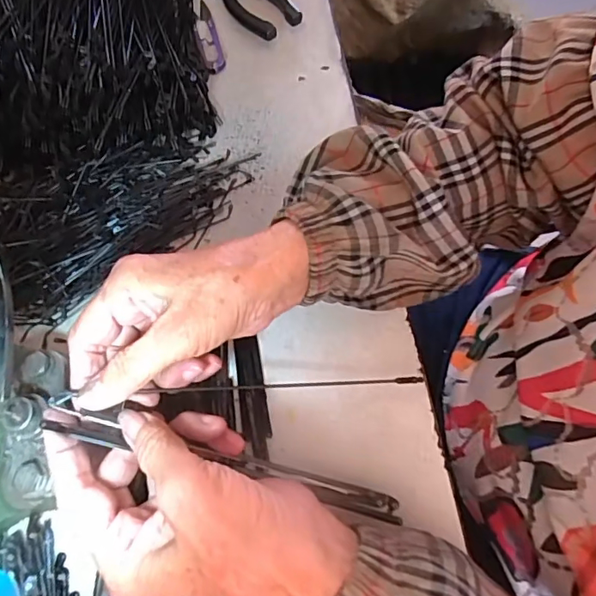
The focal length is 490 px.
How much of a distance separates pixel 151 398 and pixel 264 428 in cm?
7.7

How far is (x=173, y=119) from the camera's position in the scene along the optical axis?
36.1 cm

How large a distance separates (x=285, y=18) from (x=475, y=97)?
0.225 meters

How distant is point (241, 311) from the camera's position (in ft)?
0.827

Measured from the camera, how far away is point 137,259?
0.841ft

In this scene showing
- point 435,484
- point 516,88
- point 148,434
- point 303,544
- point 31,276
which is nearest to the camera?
point 303,544

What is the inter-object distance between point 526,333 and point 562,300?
1.70 inches

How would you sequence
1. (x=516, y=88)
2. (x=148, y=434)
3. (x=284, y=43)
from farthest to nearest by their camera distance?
(x=284, y=43)
(x=516, y=88)
(x=148, y=434)

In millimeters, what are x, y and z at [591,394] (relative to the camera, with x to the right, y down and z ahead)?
(149, 46, 275)

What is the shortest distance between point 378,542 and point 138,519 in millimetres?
107

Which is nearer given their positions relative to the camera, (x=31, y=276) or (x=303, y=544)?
(x=303, y=544)

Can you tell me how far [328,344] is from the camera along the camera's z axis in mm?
331

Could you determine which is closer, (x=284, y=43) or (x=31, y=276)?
(x=31, y=276)

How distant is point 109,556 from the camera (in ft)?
0.732

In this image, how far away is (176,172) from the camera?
0.371 meters

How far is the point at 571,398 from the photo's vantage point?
28.8 centimetres

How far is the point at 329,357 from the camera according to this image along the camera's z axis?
0.328 metres

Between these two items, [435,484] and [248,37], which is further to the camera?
[248,37]

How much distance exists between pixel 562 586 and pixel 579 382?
5.09 inches

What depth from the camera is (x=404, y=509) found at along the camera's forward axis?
29.8cm

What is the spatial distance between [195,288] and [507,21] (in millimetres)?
668

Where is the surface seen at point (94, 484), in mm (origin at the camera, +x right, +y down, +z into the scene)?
(-99, 87, 243)

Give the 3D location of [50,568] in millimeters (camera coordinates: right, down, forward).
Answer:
(-140, 148, 288)
